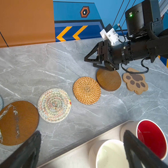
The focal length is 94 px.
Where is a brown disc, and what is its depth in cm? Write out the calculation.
Pixel: (109, 79)
Edges: (95, 76), (121, 83)
Apparent size = sqrt((121 - 95)^2 + (83 - 76)^2) = 27 px
Physical size ≈ 11.0 cm
Depth = focal length * physical size / apparent size = 94 * 11.0 / 27 = 38.3 cm
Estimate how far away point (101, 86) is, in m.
0.372
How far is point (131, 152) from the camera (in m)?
0.082
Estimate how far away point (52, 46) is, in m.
0.429
